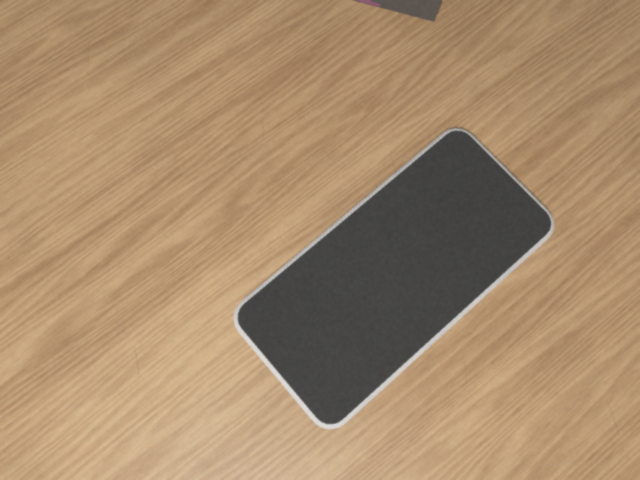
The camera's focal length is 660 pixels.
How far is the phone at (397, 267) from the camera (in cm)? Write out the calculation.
Actual span: about 15.7 cm
Edge pixels: (277, 377), (505, 169)
Span in the image = sqrt((505 - 277)^2 + (377 - 169)^2) = 309 px
Distance = focal length * actual span / span in the image = 660 * 15.7 / 309 = 33.5 cm
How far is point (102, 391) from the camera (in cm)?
32.0
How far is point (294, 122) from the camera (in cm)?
35.8
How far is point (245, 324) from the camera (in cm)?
32.1
